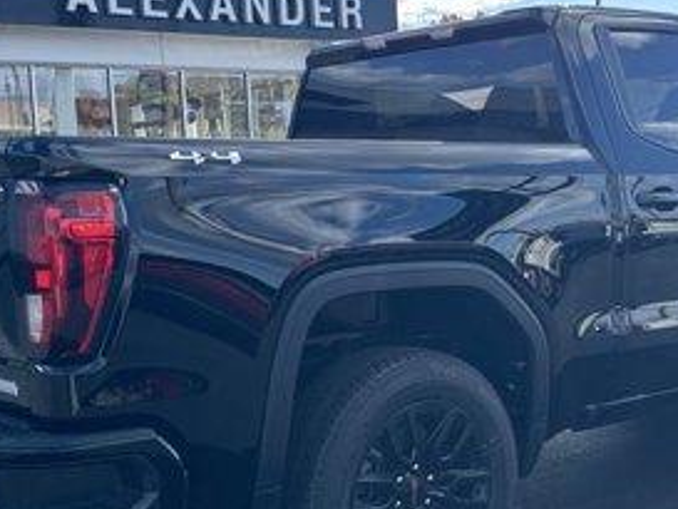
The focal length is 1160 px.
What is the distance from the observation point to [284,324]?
10.5 ft

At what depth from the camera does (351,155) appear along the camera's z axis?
3.43 meters

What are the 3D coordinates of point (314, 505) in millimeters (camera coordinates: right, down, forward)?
(-69, 709, 3260)

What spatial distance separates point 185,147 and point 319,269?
20.0 inches

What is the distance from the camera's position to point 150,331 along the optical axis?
117 inches

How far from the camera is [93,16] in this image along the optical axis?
17742mm

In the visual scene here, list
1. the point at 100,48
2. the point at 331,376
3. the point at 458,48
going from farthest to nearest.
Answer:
1. the point at 100,48
2. the point at 458,48
3. the point at 331,376

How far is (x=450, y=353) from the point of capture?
3814 mm

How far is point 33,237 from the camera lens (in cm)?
289

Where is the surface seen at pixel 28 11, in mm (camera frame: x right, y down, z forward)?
(-4495, -3532, 17195)

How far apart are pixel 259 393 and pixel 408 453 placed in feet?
2.07

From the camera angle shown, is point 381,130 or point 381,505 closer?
point 381,505

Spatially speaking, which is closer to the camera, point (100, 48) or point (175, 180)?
point (175, 180)

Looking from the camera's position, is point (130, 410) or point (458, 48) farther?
point (458, 48)

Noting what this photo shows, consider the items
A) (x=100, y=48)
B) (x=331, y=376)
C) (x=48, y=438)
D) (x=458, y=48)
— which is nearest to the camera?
(x=48, y=438)

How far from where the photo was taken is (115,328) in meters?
2.92

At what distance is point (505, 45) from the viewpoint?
4.38 meters

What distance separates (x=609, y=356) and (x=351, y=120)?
1.63 metres

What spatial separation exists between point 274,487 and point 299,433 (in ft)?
0.65

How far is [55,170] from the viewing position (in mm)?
2900

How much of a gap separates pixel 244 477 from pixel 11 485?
0.62m

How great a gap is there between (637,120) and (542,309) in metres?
0.94

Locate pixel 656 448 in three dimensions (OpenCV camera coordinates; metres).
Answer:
(1.57, 0.96, 5.61)
